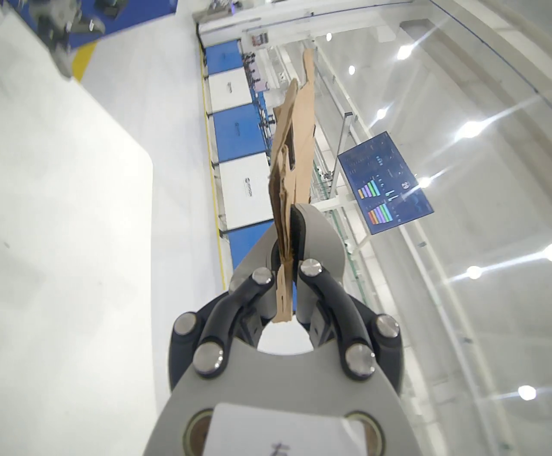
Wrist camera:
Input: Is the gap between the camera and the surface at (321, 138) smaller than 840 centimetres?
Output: yes
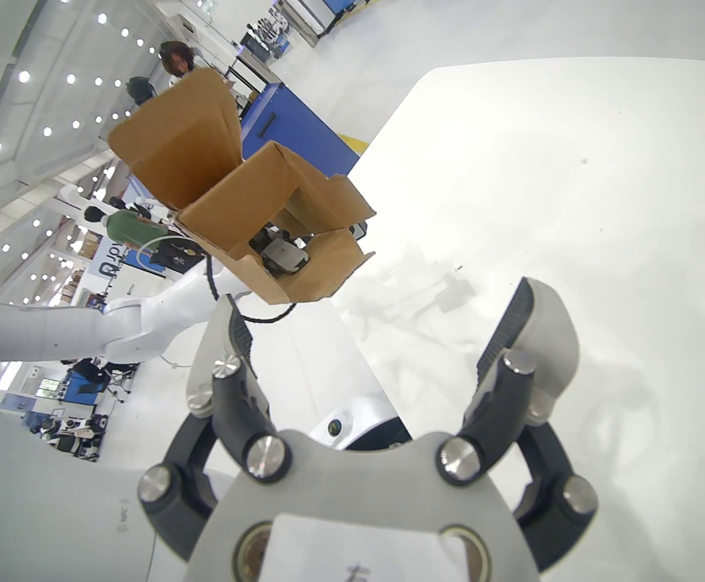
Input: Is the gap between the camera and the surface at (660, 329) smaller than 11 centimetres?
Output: no
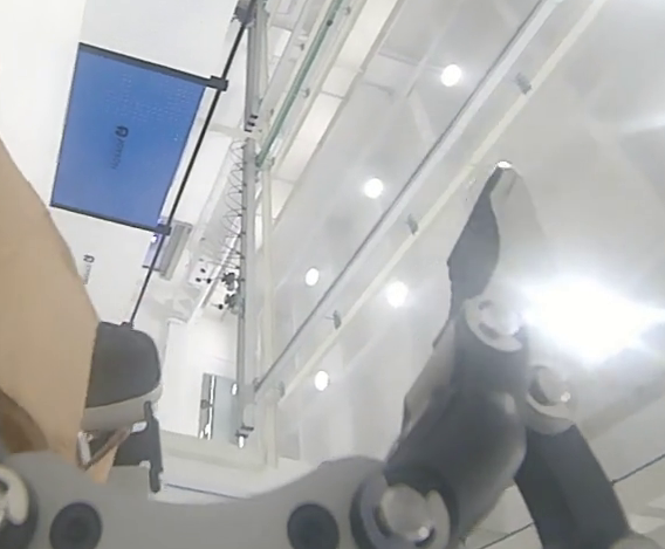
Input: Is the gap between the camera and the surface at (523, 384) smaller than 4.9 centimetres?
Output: no
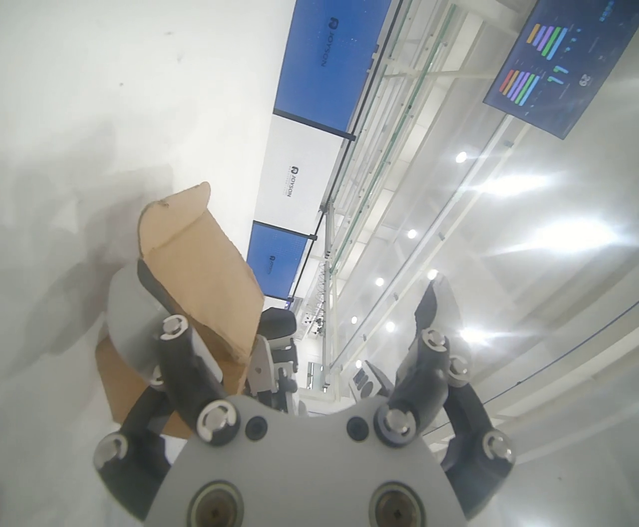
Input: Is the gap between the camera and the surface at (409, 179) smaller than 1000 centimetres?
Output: yes
